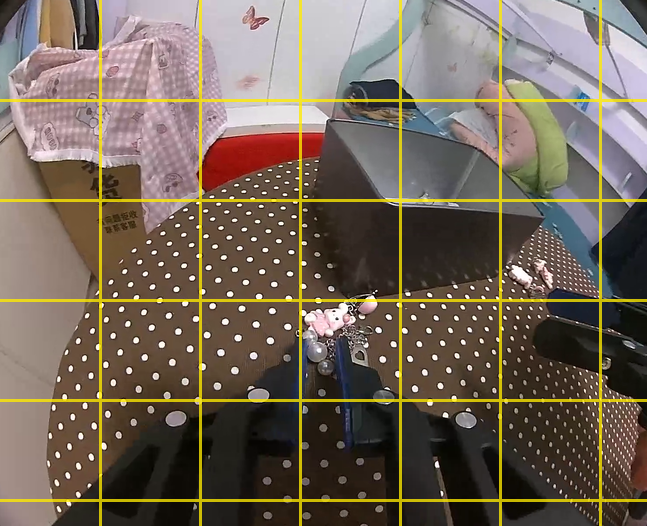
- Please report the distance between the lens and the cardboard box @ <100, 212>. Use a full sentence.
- From the look of it, the cardboard box @ <100, 212> is 624 millimeters from the camera.
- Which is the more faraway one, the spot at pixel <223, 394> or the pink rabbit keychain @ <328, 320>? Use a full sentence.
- Comparing how far the spot at pixel <223, 394> and the pink rabbit keychain @ <328, 320> are from the camera, the farther is the pink rabbit keychain @ <328, 320>.
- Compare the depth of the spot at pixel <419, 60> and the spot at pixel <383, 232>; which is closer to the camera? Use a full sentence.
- Of the spot at pixel <419, 60> and the spot at pixel <383, 232>, the one in front from the camera's view is the spot at pixel <383, 232>.
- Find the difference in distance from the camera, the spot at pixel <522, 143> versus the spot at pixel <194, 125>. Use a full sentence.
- The range offset of the spot at pixel <522, 143> beyond the spot at pixel <194, 125> is 149 millimeters.
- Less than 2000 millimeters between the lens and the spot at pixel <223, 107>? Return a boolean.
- true
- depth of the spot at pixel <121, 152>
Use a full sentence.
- Along the camera's viewing axis, the spot at pixel <121, 152> is 471 millimeters out.
